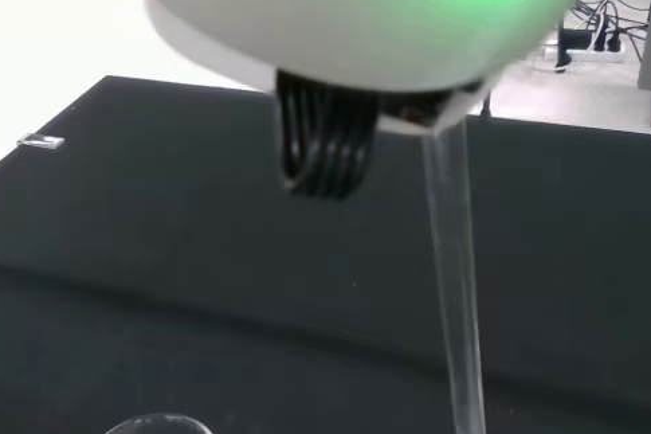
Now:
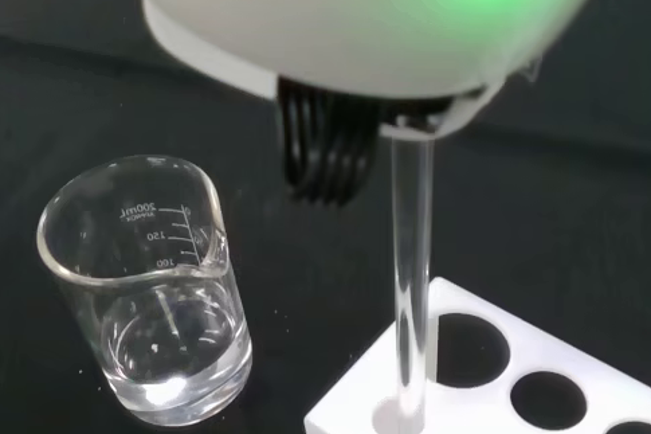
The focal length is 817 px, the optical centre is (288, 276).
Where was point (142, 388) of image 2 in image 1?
out of view
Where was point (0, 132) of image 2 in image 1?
[21, 358]
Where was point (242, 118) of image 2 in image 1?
[230, 348]
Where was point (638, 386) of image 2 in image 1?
out of view
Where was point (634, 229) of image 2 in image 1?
out of view
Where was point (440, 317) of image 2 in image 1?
out of view
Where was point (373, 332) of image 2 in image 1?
out of view
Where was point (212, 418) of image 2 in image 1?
out of view
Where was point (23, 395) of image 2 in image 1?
out of view
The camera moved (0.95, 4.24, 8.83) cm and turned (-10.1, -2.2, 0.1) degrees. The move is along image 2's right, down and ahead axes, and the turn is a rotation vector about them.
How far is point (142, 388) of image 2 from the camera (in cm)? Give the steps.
Match in image 1: out of view, so can't triangulate
Depth ≈ 33.7 cm
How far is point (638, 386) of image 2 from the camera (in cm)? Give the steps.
Match in image 1: out of view, so can't triangulate
Depth ≈ 24.4 cm
